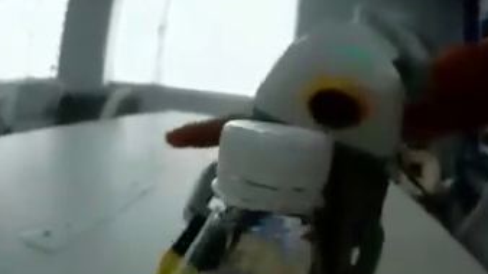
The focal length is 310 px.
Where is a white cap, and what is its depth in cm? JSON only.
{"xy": [272, 166], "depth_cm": 7.8}
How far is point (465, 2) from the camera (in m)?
1.87
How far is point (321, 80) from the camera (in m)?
0.12
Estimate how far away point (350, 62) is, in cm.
11.4
